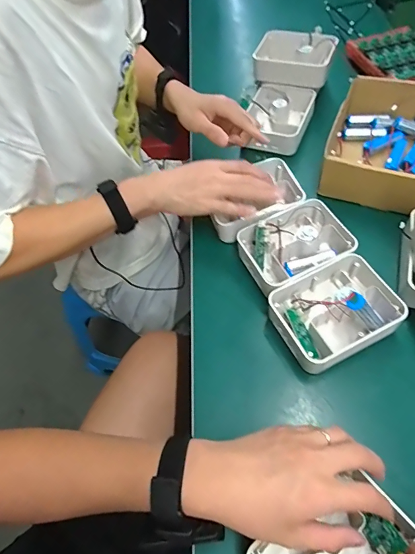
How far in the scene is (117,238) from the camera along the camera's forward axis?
2.212 feet

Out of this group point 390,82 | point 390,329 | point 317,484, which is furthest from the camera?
point 390,82

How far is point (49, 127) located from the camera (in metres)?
0.45

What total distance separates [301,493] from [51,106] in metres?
0.46

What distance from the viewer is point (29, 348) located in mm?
1248

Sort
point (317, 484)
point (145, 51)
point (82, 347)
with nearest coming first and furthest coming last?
point (317, 484), point (145, 51), point (82, 347)

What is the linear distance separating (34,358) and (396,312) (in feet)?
3.82

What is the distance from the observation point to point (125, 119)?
23.04 inches

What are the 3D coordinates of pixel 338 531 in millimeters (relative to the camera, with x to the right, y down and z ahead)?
(102, 198, 290)

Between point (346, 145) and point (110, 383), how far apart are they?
547 mm

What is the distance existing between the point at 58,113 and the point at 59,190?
0.391 feet

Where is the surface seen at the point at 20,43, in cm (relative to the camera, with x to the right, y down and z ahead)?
(-17.9, -22.3, 35.5)

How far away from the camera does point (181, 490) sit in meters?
0.29

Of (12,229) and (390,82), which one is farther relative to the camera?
(390,82)

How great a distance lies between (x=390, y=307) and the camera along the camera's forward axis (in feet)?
1.38

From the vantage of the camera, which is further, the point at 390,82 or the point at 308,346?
the point at 390,82

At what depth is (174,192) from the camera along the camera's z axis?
487 mm

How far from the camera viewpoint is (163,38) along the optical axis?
1.19 metres

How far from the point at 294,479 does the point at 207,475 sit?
6.7 centimetres

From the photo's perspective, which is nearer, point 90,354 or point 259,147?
point 259,147

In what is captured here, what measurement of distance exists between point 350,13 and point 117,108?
641 millimetres

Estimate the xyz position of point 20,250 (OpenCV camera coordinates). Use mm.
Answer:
(-223, -32, 445)

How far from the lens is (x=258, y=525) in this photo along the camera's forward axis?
283mm
